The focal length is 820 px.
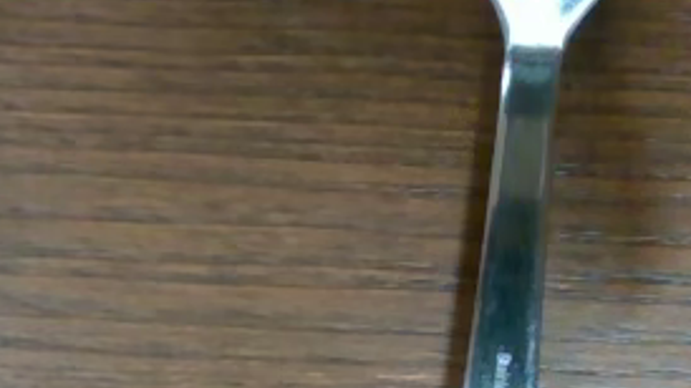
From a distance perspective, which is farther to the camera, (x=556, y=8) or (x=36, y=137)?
(x=36, y=137)

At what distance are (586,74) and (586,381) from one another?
47mm

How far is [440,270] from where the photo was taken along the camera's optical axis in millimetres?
123

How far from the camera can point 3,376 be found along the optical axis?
5.21 inches

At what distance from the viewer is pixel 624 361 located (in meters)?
0.122

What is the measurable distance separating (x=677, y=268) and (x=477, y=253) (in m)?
0.030

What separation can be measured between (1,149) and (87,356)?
0.034 meters

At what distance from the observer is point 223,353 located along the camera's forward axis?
12.8cm

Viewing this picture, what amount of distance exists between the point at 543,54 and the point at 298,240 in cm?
4.4

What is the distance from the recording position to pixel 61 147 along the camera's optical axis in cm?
12.5

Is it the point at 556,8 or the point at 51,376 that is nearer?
the point at 556,8

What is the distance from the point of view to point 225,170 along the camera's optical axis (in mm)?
123

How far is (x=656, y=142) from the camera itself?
0.382 feet

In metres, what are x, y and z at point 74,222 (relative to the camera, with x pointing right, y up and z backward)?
(-0.041, -0.005, -0.127)

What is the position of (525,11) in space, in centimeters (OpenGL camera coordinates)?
(2.3, 2.3, -10.5)

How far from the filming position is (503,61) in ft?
0.382

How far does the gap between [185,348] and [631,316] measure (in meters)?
0.069

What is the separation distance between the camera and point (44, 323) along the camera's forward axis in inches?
5.12

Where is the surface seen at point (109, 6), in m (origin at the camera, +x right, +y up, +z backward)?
(-0.033, 0.026, -0.121)

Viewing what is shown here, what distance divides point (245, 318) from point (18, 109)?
1.78 inches
